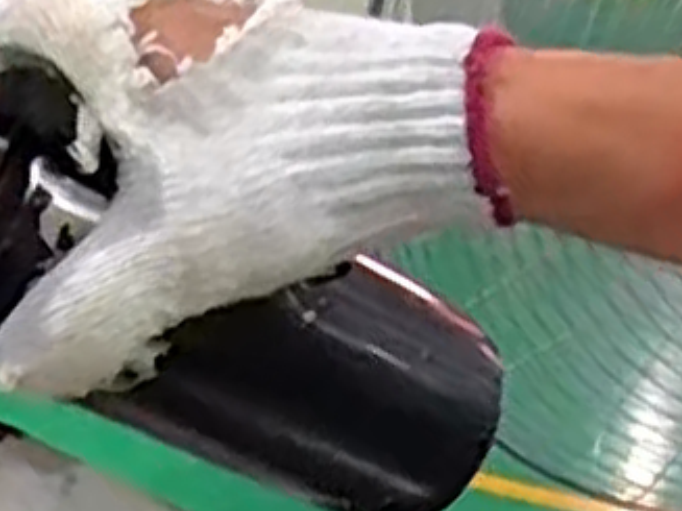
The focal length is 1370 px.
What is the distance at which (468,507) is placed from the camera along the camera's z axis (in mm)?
2642

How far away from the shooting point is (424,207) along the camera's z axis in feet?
1.125

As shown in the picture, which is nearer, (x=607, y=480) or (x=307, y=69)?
(x=307, y=69)

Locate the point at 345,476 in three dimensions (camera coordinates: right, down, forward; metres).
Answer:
(0.001, 0.073, 0.448)

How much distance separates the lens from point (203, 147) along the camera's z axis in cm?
34.6

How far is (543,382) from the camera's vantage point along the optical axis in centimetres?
137.2

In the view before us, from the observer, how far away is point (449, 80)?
337mm

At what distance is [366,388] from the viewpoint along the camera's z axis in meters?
0.446

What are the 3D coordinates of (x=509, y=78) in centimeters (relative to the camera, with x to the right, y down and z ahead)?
(4.1, -4.3, 33.7)

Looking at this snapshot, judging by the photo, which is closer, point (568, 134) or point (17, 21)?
point (568, 134)

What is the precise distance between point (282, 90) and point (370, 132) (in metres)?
0.026

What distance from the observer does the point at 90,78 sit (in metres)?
0.361

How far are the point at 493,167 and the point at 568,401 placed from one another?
106.2 cm

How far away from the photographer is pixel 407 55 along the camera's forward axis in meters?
0.346

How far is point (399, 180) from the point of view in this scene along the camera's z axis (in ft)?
1.108

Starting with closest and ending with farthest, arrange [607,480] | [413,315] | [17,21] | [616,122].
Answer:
[616,122], [17,21], [413,315], [607,480]

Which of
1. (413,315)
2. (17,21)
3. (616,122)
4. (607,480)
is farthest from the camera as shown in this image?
(607,480)

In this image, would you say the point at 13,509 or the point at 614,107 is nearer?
the point at 614,107

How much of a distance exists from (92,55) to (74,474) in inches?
5.11

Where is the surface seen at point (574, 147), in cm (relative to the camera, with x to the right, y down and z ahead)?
(5.6, -2.6, 33.2)

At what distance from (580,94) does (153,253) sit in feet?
0.362

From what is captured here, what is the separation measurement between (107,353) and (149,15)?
0.295 feet

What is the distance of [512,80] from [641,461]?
41.22 inches
